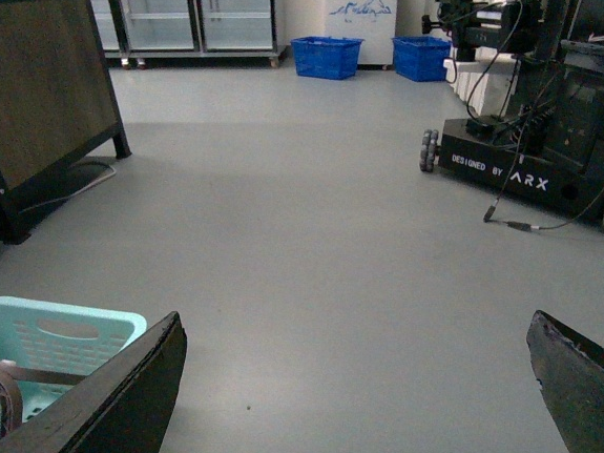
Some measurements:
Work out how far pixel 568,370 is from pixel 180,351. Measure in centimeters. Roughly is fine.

8 cm

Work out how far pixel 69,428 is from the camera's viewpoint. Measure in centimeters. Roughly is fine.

6 cm

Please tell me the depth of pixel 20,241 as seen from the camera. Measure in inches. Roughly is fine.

46 in

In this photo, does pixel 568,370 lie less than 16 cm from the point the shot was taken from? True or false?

True

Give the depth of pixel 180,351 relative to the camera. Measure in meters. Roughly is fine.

0.10 m

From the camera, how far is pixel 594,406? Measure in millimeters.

76 mm

